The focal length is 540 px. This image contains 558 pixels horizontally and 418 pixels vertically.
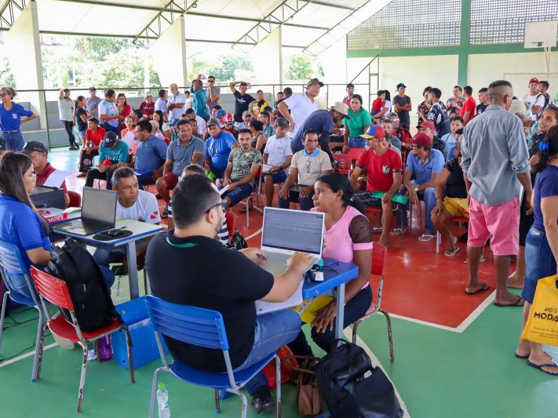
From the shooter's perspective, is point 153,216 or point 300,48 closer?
point 153,216

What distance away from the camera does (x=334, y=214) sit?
3071 millimetres

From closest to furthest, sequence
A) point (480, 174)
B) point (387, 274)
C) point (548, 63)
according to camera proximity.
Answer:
point (480, 174), point (387, 274), point (548, 63)

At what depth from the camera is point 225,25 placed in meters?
18.9

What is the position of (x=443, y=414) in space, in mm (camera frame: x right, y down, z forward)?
(847, 1057, 2776)

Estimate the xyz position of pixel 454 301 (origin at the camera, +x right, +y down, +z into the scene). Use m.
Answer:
(1.37, 0.72, 4.21)

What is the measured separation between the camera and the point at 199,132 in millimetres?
10137

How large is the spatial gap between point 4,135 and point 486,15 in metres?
15.6

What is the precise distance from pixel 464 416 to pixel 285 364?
966 millimetres

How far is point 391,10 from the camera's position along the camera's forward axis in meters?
20.4

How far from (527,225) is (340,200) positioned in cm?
208

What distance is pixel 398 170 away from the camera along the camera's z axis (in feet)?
18.1

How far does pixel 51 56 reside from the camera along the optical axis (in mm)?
23219

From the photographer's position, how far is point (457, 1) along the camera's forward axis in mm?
18581

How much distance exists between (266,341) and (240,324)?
9.3 inches

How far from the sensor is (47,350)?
361cm

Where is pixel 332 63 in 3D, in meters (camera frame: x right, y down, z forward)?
(2.25, -6.17, 22.78)

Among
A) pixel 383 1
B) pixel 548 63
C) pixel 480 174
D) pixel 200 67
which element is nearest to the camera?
pixel 480 174

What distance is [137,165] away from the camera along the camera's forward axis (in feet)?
23.8

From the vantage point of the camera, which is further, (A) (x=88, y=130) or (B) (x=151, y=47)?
(B) (x=151, y=47)

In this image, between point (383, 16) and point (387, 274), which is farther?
point (383, 16)

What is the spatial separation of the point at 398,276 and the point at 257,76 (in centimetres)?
1767

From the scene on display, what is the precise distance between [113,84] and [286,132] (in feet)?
66.2
